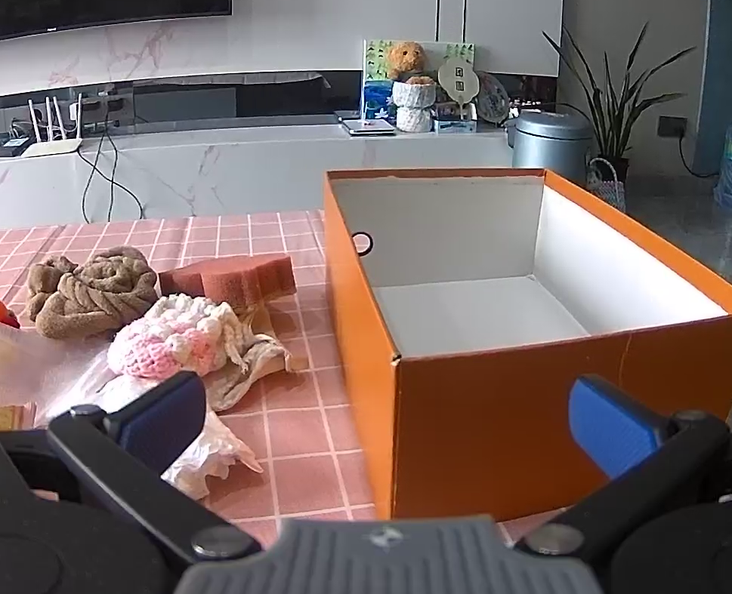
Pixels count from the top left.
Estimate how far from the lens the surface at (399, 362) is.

The surface at (399, 362) sits about 22.4 cm away.

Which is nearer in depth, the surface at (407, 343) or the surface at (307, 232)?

It's the surface at (407, 343).

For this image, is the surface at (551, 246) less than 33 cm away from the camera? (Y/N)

N

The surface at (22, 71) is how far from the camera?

Around 158.1 cm.

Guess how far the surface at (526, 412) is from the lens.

The camera is 24.9 cm from the surface at (526, 412).

